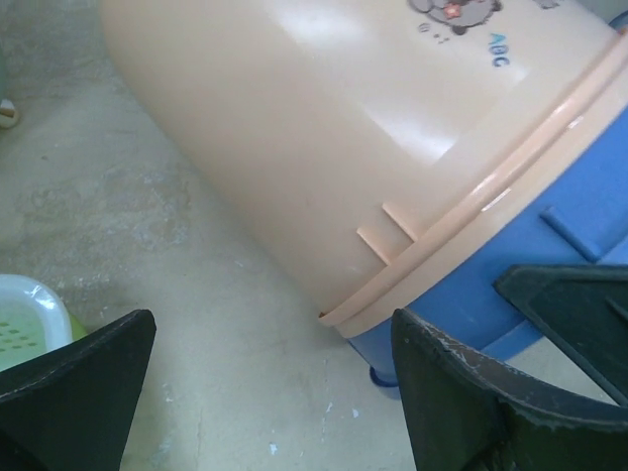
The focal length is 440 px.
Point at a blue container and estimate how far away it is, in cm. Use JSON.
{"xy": [606, 212], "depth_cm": 15.7}
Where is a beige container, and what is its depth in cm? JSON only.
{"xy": [380, 120], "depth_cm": 16.6}
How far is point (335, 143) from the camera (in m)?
0.173
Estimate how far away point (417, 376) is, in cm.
11.7
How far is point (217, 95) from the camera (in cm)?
18.8
